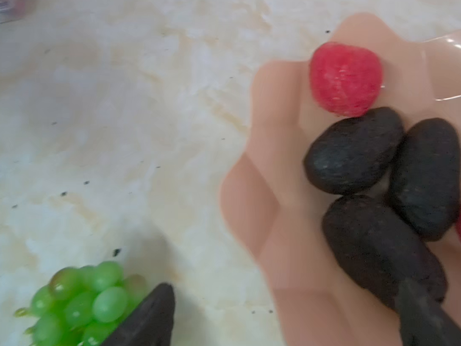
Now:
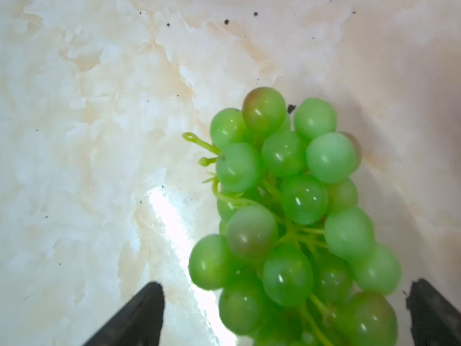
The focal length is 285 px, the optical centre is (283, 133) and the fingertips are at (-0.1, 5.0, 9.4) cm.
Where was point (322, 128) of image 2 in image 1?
[108, 283]
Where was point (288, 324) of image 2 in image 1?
out of view
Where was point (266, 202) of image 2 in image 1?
out of view
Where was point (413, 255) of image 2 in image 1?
[205, 334]
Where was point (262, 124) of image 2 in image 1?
[63, 295]
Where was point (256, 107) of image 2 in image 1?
[59, 284]
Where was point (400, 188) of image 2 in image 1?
[194, 290]
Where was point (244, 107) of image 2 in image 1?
[51, 285]
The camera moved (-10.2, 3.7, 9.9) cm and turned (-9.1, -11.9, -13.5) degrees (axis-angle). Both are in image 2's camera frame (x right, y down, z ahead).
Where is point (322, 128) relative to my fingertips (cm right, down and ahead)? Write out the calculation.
Same point in image 1: (108, 283)
Lens distortion: small
Corrected for the turn = (108, 283) rotated by (9.1, 11.9, 13.5) degrees = (168, 187)
Disparity in x = 168 - 322 = -154 px
Pixels from centre = 168 - 283 = -115 px
Depth = (focal length × move right - pixels from centre × move ahead) / disparity = (285 × (-10.2) - (-115) × 9.9) / (-154) = (-2907 - (-1138.5)) / (-154) = -1768.5 / (-154) = 11.5 cm
Right of the camera = (x - centre x) × depth / focal length = (322 - 283) × 11.5 / 285 = 1.6 cm
Down from the camera = (y - centre y) × depth / focal length = (128 - 133) × 11.5 / 285 = -0.2 cm
Offset = (right, down, depth) - fingertips = (1.6, -0.2, 11.5) - (-0.1, 5.0, 9.4) = (1.7, -5.2, 2.1) cm
Between the fingers? no
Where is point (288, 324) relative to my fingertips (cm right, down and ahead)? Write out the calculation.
Same point in image 1: out of view, so can't triangulate
Estimated depth ≈ 10.0 cm
Right of the camera ≈ 0.2 cm
Down from the camera ≈ 6.3 cm
Offset = (right, down, depth) - fingertips = (0.2, 6.3, 10.0) - (-0.1, 5.0, 9.4) = (0.3, 1.3, 0.6) cm
Between the fingers? maybe
